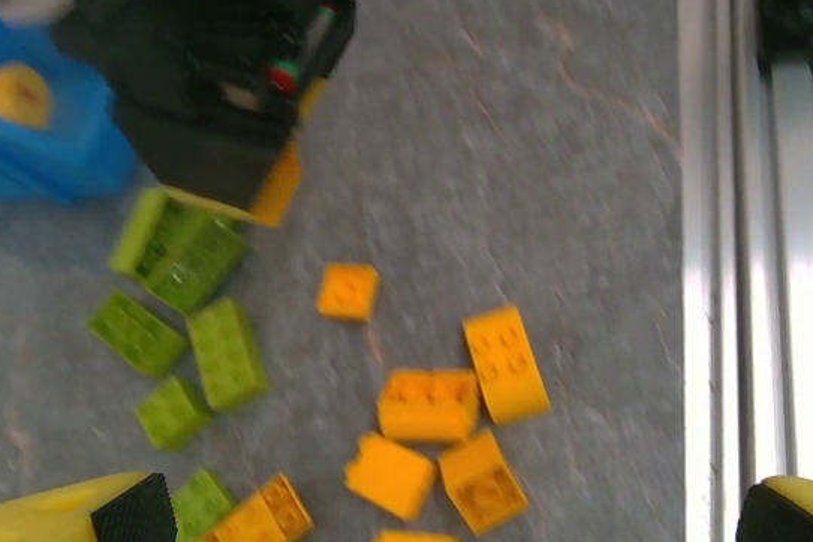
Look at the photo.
<question>Straight-line distance, gripper fingertips to the loose orange legos? Answer in m.</question>
<answer>I estimate 0.213 m.</answer>
